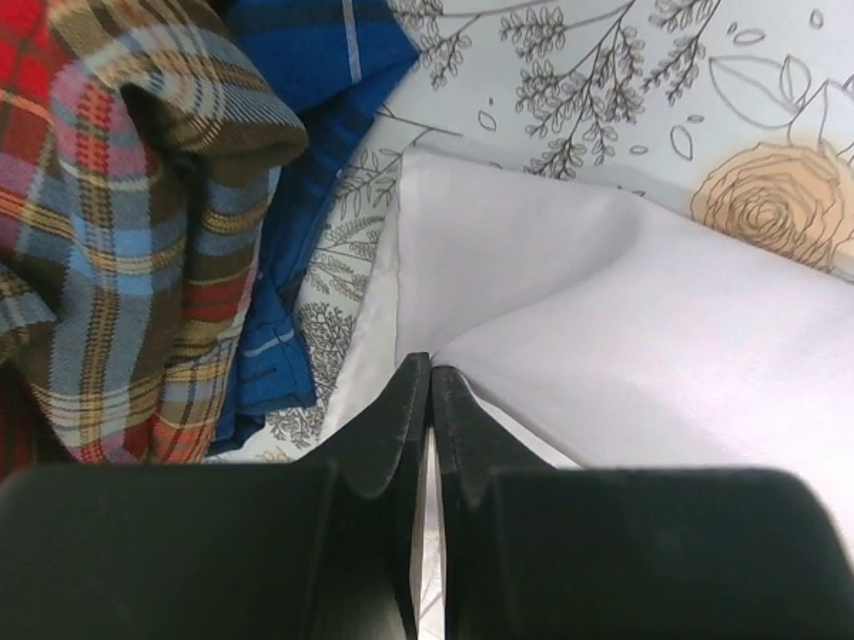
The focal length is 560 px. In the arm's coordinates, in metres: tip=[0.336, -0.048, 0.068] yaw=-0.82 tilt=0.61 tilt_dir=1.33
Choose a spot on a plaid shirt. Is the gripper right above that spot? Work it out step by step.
Plaid shirt: at (140, 134)
Spot straight below the gripper: (475, 316)
Error right in the image ≈ -0.044 m
Error up in the image ≈ 0.063 m
Image right, in the arm's axes = (cos(yaw), sin(yaw)) = (cos(-0.82), sin(-0.82)) = (0.682, -0.731)
Image up, in the arm's axes = (-sin(yaw), cos(yaw)) = (0.731, 0.682)
Move = error right × image right + error up × image up = -0.044 × (0.682, -0.731) + 0.063 × (0.731, 0.682) = (0.016, 0.075) m
New position = tip + move = (0.336, -0.048) + (0.016, 0.075) = (0.352, 0.027) m
Distance to move = √(0.016² + 0.075²) = 0.077 m
Lined up (within 0.02 m)? 0.077 ≥ 0.02, so no
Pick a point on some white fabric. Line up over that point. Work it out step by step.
White fabric: at (764, 362)
Spot straight below the gripper: (475, 316)
Error right in the image ≈ 0.086 m
Error up in the image ≈ -0.002 m
Image right, in the arm's axes = (cos(yaw), sin(yaw)) = (cos(-0.82), sin(-0.82)) = (0.682, -0.731)
Image up, in the arm's axes = (-sin(yaw), cos(yaw)) = (0.731, 0.682)
Move = error right × image right + error up × image up = 0.086 × (0.682, -0.731) + (-0.002) × (0.731, 0.682) = (0.057, -0.064) m
New position = tip + move = (0.336, -0.048) + (0.057, -0.064) = (0.393, -0.112) m
Distance to move = √(0.057² + (-0.064)²) = 0.086 m
Already lined up (within 0.02 m)? 0.086 ≥ 0.02, so no
